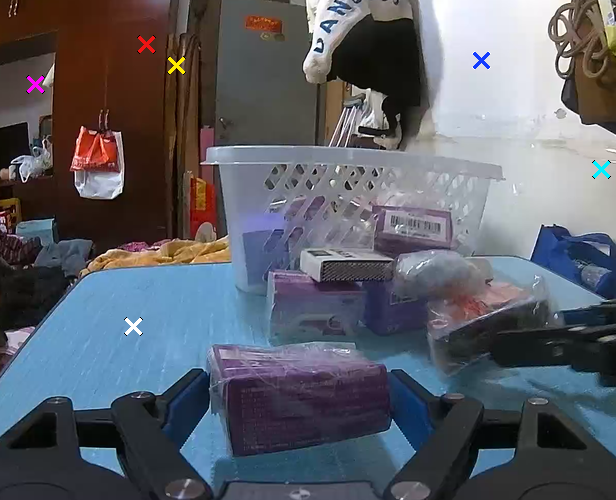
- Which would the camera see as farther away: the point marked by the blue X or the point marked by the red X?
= point marked by the red X
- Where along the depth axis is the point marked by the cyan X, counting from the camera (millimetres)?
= 666
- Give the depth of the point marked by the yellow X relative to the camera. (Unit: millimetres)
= 2370
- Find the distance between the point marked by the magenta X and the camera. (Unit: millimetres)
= 2202
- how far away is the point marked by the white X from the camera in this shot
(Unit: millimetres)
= 270
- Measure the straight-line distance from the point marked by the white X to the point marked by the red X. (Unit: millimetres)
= 2419
